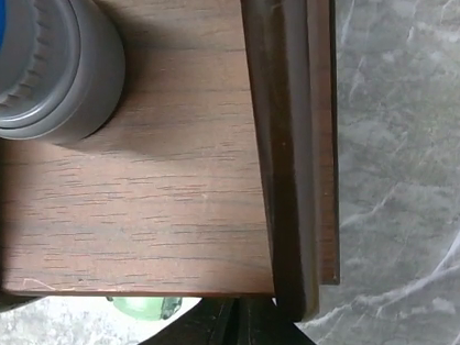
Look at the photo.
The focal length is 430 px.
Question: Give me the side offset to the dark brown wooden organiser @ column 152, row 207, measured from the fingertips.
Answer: That's 0.7 in left.

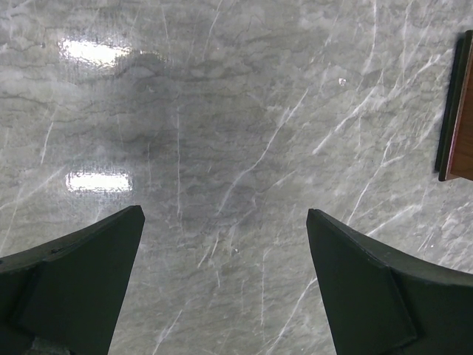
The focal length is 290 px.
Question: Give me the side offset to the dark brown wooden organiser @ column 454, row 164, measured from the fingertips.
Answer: That's 9.2 in right.

